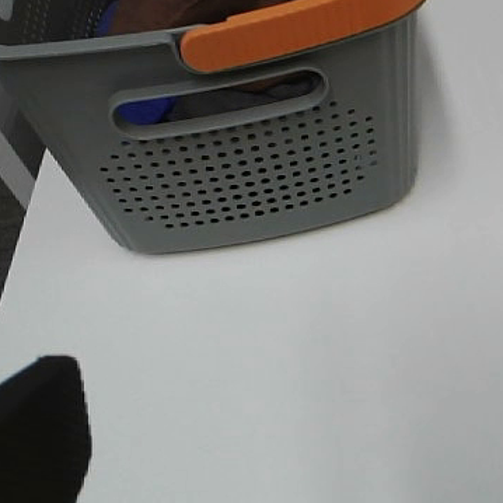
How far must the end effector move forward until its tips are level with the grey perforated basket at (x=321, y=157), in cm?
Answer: 32.0cm
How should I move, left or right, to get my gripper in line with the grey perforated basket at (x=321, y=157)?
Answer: left
